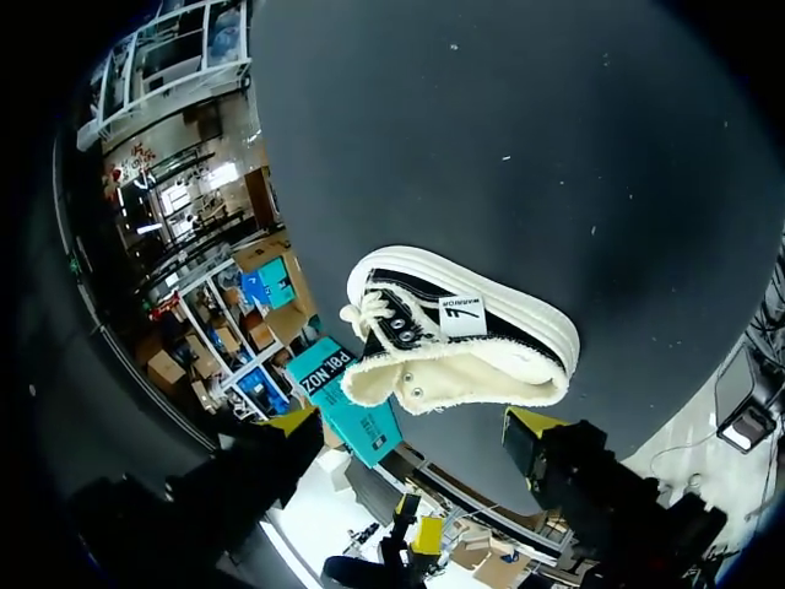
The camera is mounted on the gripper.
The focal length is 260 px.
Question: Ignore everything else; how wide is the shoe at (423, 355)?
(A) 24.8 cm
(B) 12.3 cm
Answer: B

